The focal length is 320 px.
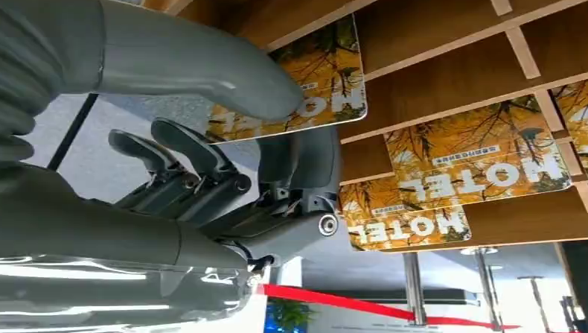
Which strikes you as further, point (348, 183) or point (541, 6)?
point (348, 183)

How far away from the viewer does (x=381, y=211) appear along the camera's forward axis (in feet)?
0.534

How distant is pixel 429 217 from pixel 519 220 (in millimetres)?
52

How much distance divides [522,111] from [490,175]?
0.091 feet

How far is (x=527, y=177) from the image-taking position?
12.4 centimetres

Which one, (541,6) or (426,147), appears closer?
(541,6)

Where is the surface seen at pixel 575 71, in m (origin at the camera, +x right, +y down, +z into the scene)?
(0.092, -0.031, 0.104)

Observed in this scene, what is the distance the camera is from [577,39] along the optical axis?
0.356 ft

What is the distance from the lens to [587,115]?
0.390 ft

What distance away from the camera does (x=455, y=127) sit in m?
0.135

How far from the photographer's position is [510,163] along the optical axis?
126 millimetres

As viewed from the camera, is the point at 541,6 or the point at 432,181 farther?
the point at 432,181

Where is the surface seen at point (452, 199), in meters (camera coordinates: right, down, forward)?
(0.066, 0.014, 0.133)

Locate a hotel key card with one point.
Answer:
[307,87]

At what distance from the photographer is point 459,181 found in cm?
13.3

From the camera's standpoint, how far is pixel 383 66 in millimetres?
111
